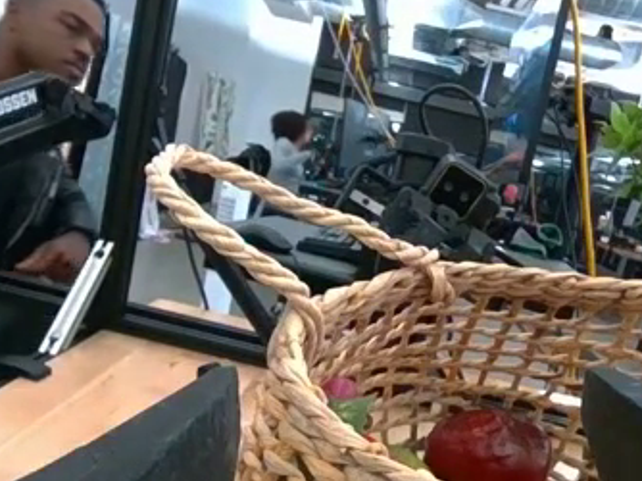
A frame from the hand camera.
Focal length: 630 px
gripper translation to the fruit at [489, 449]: 2.9 inches to the right; 7.8 inches down; 10.3 inches forward.
